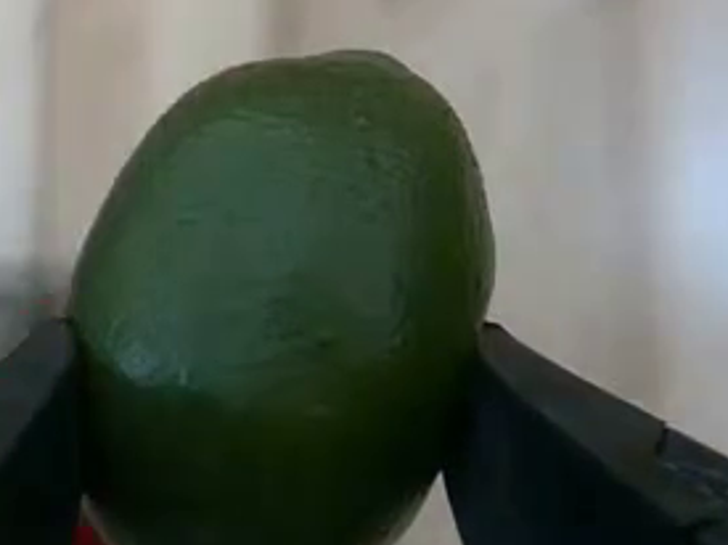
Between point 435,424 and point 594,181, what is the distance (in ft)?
0.659

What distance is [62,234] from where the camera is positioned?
321 millimetres

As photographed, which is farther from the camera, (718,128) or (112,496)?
(718,128)

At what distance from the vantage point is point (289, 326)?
0.087m

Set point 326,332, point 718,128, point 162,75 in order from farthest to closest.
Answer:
point 162,75, point 718,128, point 326,332

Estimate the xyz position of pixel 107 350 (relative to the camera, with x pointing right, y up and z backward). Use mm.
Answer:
(-27, -8, -89)

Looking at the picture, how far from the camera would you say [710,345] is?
0.899 ft

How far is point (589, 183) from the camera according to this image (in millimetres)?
281

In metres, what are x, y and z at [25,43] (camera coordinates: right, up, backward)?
(-0.138, 0.093, -0.327)

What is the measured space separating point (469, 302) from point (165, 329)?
1.27 inches

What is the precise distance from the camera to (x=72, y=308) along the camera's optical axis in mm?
95

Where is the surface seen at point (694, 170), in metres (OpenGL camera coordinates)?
(0.095, 0.031, -0.275)

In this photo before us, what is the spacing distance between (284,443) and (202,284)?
18 millimetres

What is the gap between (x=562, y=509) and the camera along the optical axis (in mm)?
82

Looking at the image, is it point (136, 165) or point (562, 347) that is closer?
point (136, 165)

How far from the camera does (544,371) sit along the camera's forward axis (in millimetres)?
96

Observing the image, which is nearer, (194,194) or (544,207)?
(194,194)

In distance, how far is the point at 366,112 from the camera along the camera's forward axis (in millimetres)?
94

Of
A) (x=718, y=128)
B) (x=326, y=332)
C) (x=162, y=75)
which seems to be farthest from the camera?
(x=162, y=75)

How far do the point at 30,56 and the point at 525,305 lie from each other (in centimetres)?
21.2

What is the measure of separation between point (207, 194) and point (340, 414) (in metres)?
0.026

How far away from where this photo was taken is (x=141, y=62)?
0.315 metres
